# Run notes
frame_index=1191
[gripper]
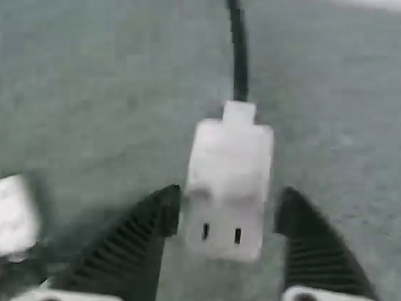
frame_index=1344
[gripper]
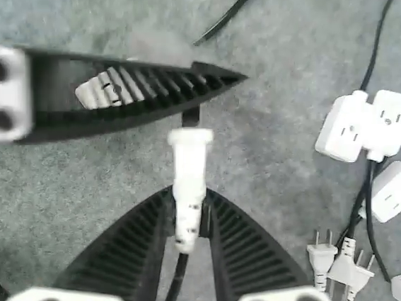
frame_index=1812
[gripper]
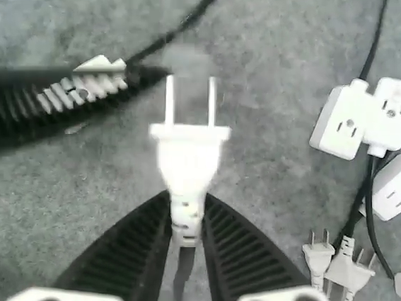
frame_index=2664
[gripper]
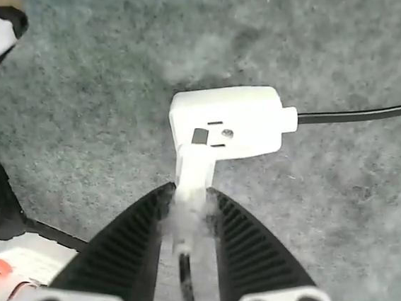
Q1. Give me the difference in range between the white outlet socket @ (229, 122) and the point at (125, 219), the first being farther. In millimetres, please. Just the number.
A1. 35

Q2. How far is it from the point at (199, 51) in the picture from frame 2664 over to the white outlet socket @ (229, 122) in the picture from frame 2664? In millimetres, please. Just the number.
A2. 34

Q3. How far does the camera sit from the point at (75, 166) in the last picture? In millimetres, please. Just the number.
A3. 194

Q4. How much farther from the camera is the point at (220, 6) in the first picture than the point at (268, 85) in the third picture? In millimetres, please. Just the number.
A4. 98

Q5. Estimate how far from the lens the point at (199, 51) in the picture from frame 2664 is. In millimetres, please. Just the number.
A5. 141

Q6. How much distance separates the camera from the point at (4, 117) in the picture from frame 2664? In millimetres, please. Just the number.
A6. 180

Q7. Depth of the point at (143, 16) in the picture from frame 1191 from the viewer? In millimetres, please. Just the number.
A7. 300

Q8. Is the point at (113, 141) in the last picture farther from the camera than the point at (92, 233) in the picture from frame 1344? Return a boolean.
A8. false

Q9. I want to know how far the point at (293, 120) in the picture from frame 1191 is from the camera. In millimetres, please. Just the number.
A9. 314

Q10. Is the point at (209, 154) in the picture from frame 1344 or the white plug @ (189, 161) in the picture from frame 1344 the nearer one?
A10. white plug @ (189, 161) in the picture from frame 1344

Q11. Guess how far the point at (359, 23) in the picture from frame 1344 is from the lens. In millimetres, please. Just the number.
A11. 257

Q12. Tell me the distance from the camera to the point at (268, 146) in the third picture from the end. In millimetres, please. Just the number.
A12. 259

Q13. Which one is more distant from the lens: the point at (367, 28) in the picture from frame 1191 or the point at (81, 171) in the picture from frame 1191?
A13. point at (367, 28) in the picture from frame 1191

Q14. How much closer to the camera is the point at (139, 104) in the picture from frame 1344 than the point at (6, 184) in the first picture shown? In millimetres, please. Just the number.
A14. 138

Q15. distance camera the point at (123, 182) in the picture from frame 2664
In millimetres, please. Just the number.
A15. 197

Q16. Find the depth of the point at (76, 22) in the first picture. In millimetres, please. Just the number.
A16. 281

